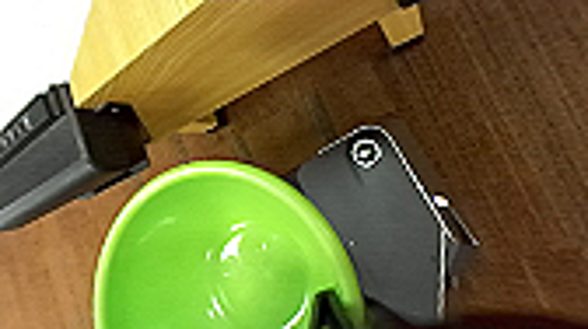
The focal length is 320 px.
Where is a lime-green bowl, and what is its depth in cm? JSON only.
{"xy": [218, 253], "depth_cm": 17.6}
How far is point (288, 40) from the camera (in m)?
0.24
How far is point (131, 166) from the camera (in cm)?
28.9
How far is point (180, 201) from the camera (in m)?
0.16
